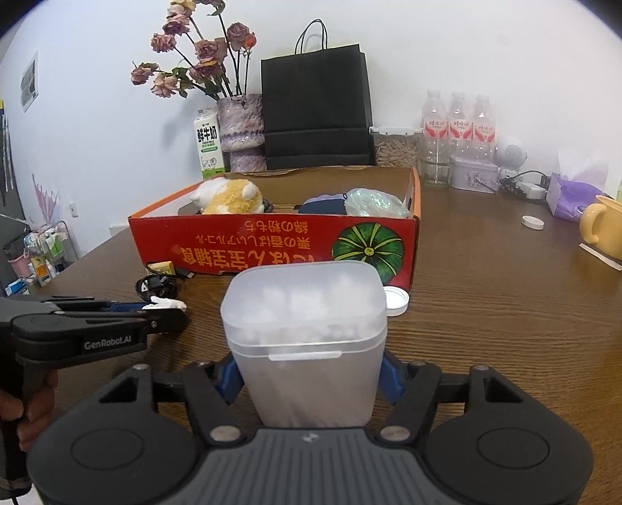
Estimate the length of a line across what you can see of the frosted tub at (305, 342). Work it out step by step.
True size ≈ 5.6 cm
Edges: (228, 346), (385, 343)
Size in the image = √((385 - 228)² + (346 - 343)²) = 157 px
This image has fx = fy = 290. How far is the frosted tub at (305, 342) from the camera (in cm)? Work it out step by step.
Depth = focal length · true size / size in the image = 290 · 5.6 / 157 = 10.3 cm
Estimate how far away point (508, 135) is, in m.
0.534
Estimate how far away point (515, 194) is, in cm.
50.7
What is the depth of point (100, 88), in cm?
77.8
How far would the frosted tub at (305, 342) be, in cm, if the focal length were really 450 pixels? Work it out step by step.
Depth = focal length · true size / size in the image = 450 · 5.6 / 157 = 16.1 cm
